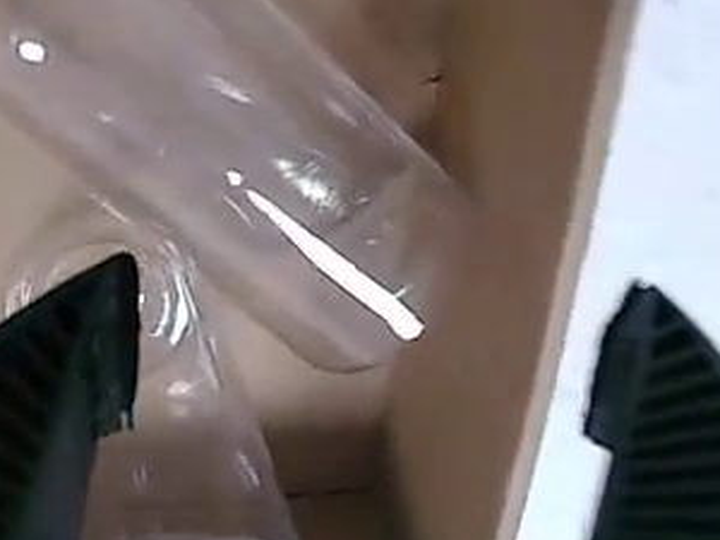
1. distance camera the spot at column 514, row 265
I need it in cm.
19.8 centimetres
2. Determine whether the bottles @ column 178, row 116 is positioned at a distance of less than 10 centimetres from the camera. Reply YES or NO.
NO
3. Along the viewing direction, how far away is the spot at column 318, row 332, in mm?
235 millimetres
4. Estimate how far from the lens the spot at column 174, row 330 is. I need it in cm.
22.6 centimetres
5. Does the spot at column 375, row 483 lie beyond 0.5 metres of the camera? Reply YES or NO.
NO
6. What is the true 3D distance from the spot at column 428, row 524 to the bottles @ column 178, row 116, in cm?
10.4 centimetres
